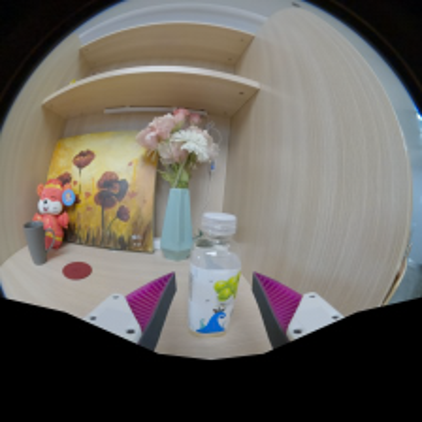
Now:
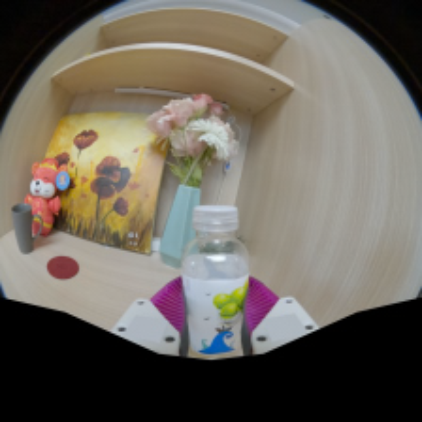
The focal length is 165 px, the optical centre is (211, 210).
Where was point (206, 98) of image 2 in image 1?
[183, 112]
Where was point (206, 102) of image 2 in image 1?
[184, 115]
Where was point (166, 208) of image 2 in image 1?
[163, 210]
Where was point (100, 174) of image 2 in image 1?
[102, 188]
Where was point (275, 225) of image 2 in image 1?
[255, 211]
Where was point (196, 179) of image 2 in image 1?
[184, 182]
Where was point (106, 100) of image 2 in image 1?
[97, 121]
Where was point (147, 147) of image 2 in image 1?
[140, 160]
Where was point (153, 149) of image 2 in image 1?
[145, 161]
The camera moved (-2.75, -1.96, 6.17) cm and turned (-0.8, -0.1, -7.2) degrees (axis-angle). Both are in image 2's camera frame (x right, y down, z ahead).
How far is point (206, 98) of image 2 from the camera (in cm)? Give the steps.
Same point in image 1: (183, 112)
Lens distortion: too large to triangulate
Estimated depth ~ 29.8 cm
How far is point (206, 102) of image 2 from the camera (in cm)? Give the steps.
Same point in image 1: (184, 115)
Lens distortion: too large to triangulate
Estimated depth ~ 30.5 cm
